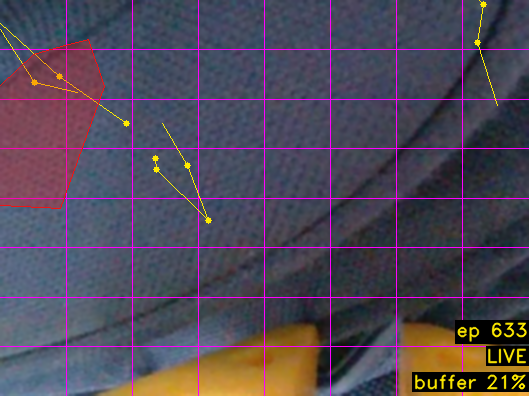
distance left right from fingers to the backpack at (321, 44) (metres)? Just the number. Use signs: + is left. 0.004
